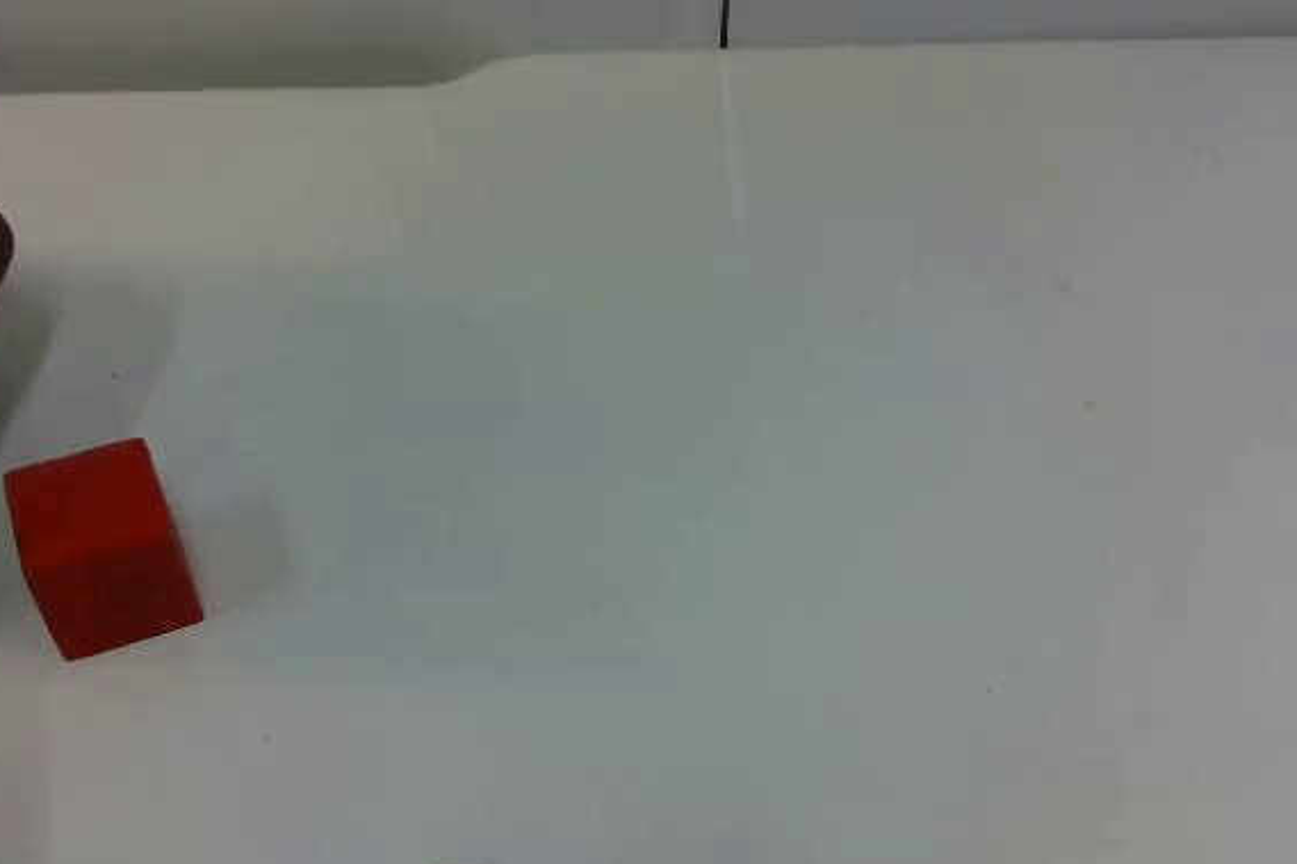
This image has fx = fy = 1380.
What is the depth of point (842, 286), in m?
0.607
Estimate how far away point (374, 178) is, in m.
0.667
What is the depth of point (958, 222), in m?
0.634
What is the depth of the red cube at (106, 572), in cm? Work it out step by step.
Real span ~ 6.7 cm
Opposite edges: (71, 457), (129, 644)
Apparent span = sqrt((129 - 71)**2 + (644 - 457)**2) = 196 px
Depth = focal length * real span / apparent span = 1380 * 6.7 / 196 = 47.2 cm
